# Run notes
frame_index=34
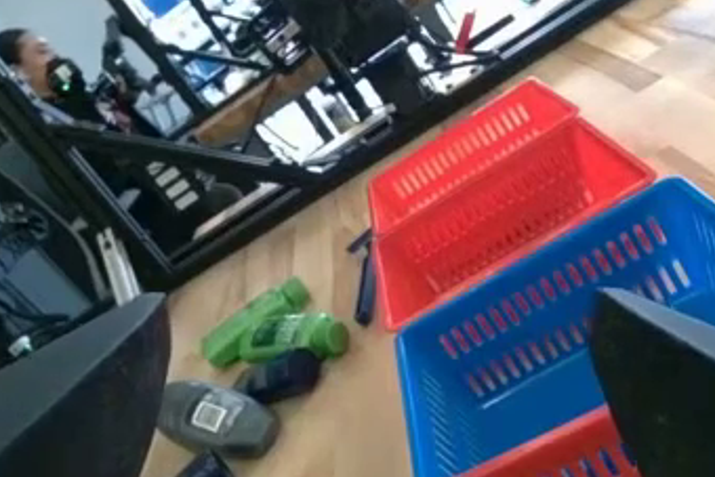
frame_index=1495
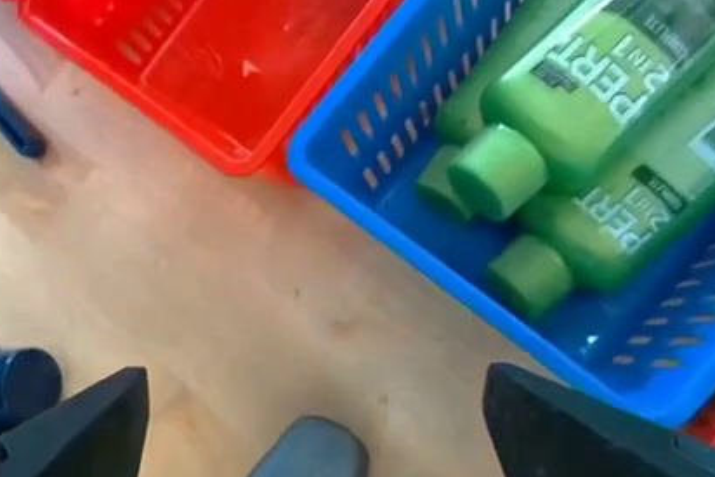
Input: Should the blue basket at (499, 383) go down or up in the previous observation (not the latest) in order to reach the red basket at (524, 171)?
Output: up
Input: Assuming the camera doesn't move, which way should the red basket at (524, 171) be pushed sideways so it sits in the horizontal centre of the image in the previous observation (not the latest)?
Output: left
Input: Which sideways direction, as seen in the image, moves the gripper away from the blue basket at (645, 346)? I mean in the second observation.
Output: left
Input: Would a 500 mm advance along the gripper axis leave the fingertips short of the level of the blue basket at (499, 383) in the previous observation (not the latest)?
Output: No.
